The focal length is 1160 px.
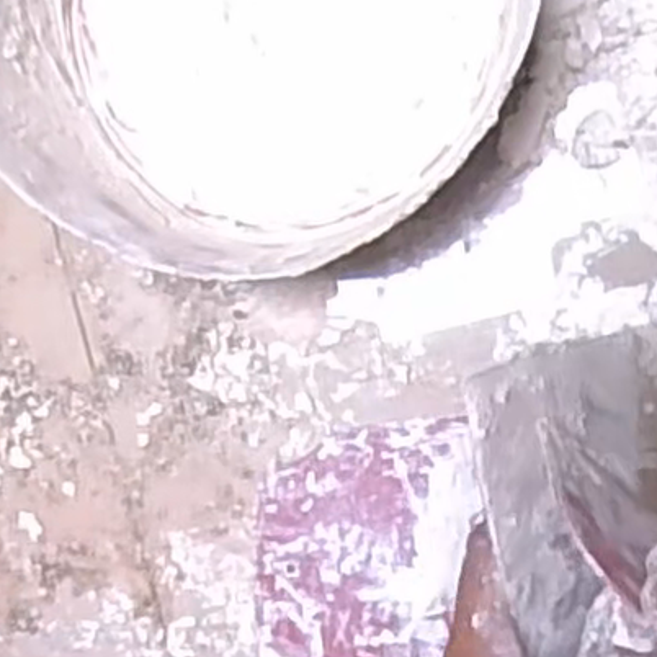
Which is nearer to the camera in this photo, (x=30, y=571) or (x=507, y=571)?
(x=507, y=571)

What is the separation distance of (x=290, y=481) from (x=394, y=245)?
9.3cm

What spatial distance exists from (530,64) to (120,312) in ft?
0.574

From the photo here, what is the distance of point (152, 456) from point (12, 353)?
68 mm

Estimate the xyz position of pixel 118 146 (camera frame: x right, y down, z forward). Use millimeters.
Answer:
(-76, -67, 428)

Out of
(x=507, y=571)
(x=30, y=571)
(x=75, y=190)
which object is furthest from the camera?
(x=30, y=571)

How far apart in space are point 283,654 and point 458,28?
232mm

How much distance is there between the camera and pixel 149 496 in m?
0.437

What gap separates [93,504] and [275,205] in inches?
5.24

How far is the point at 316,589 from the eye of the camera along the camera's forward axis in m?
0.420

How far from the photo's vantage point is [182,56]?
424 millimetres

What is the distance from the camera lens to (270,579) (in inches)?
16.65

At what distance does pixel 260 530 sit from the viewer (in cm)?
42.4

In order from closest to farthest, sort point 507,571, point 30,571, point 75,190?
point 507,571 < point 75,190 < point 30,571

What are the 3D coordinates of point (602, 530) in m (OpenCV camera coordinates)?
(0.060, 0.044, 0.249)

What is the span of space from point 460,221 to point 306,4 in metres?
0.094

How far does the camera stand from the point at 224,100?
1.378 ft

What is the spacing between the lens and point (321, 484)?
0.418 metres

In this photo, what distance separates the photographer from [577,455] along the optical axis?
0.263 metres

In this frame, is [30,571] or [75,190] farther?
[30,571]

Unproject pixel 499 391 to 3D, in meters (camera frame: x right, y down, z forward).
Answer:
(0.037, 0.013, 0.245)

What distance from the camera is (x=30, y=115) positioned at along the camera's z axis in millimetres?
403
